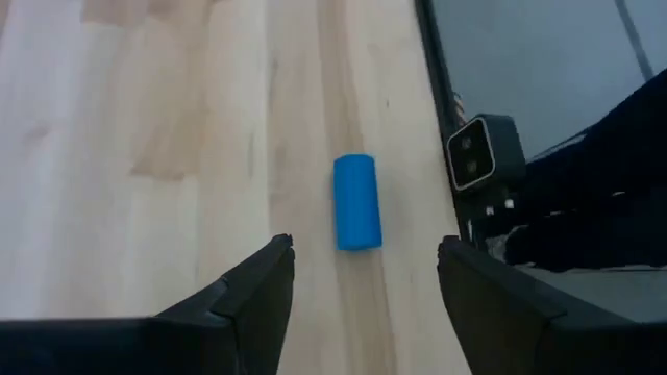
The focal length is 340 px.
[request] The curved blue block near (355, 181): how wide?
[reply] 0.028 m
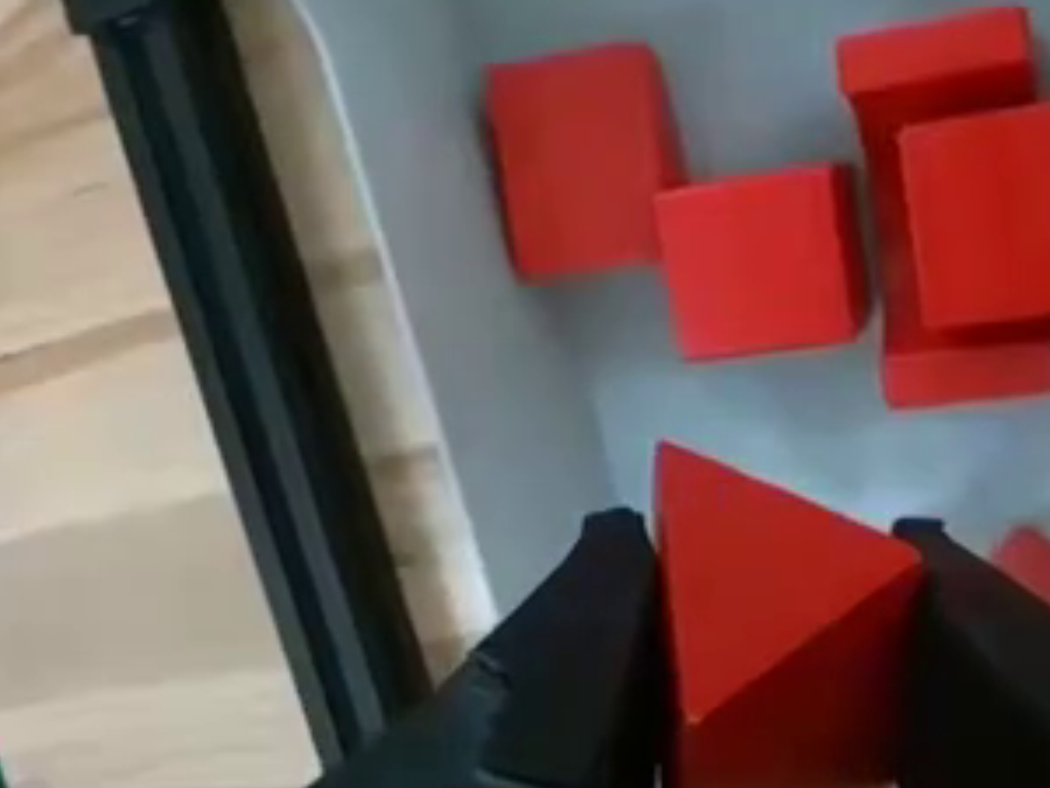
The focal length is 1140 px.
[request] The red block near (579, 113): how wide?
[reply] 0.032 m
